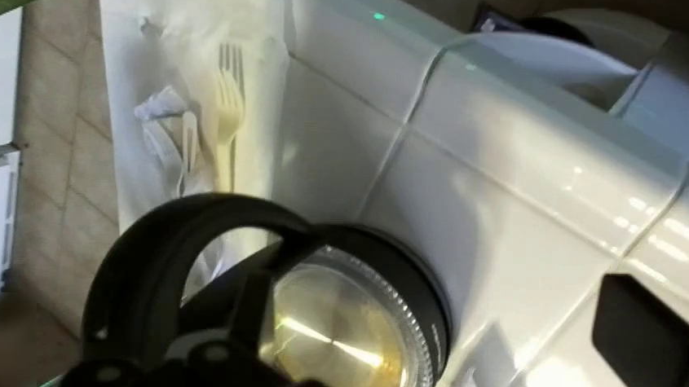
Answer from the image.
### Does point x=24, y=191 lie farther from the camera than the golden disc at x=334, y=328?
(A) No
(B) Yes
B

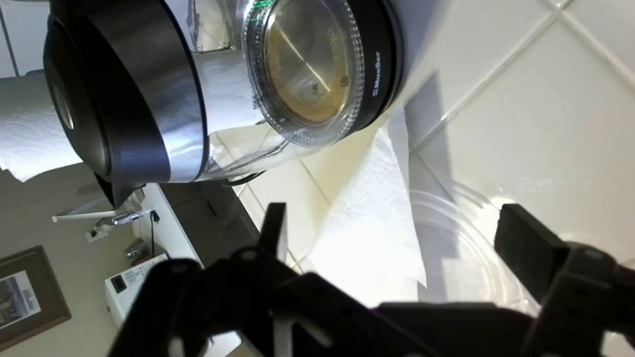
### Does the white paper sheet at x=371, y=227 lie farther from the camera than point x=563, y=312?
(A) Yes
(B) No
A

